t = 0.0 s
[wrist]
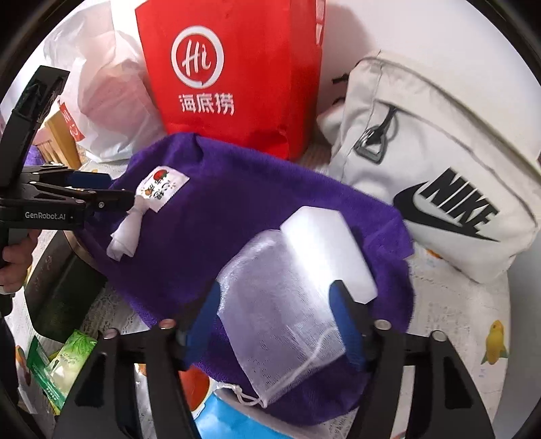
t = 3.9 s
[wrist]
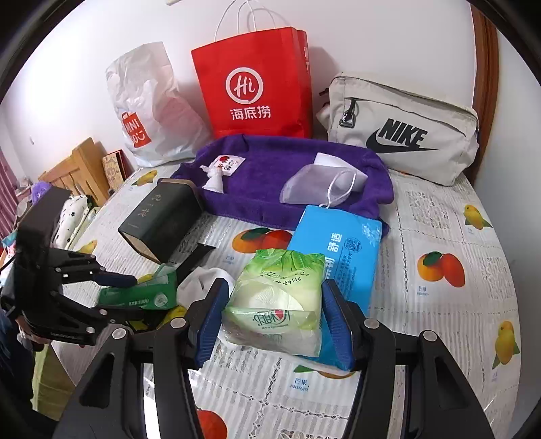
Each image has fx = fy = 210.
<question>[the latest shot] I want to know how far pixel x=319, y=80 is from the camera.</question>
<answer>~40.6 centimetres</answer>
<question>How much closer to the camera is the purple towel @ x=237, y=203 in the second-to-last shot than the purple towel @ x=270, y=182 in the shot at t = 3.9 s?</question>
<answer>12.2 centimetres</answer>
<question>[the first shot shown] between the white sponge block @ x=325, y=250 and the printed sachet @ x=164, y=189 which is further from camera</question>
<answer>The printed sachet</answer>
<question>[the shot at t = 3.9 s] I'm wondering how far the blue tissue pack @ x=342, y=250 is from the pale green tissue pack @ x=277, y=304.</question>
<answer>~10.0 centimetres</answer>
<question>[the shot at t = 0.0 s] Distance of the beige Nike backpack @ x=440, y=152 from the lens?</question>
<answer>~13.7 centimetres</answer>
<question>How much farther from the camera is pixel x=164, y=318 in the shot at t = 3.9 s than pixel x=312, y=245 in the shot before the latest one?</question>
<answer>2.6 centimetres</answer>
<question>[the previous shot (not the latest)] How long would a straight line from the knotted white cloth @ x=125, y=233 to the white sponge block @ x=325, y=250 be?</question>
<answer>~21.0 centimetres</answer>
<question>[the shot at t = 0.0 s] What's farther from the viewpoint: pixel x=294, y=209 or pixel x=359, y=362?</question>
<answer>Pixel x=294, y=209</answer>
